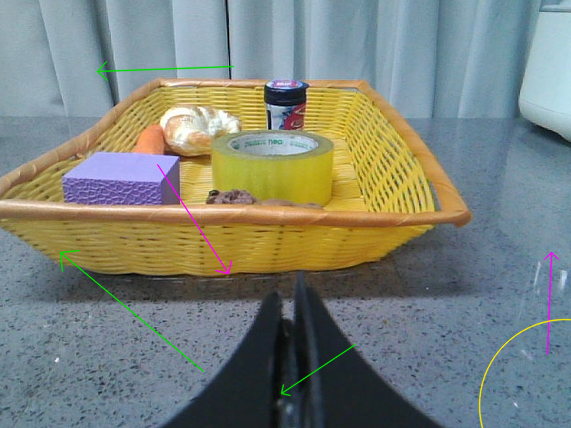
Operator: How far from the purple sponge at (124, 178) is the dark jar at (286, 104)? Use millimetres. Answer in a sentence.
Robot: I'd say 248 millimeters.
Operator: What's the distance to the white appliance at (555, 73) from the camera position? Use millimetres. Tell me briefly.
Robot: Close to 587 millimeters.
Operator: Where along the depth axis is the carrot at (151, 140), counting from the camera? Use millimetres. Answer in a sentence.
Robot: It's roughly 447 millimeters from the lens.
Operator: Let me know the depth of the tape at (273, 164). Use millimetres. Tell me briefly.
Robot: 357 millimeters or so.
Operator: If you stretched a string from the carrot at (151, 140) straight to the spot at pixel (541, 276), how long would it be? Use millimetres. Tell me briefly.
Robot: About 357 millimeters apart.
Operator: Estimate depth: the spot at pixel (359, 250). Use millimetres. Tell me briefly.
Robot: Close to 283 millimeters.
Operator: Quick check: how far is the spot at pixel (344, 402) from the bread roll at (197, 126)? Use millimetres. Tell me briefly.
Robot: Somewhere around 454 millimeters.
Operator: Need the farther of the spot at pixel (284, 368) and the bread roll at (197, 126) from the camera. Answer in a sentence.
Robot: The bread roll at (197, 126) is further away.
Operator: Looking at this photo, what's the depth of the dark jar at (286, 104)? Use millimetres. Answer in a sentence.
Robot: I'd say 483 millimeters.
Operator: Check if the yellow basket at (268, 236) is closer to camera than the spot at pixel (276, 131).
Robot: Yes.
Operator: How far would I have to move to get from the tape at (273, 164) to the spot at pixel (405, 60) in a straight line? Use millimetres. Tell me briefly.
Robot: Close to 450 millimeters.
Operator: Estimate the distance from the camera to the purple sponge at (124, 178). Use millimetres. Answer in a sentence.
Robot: The camera is 280 millimeters from the purple sponge at (124, 178).
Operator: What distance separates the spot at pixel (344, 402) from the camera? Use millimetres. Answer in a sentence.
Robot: I'd say 68 millimeters.
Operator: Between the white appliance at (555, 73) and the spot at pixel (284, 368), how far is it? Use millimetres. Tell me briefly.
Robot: Roughly 648 millimeters in a straight line.
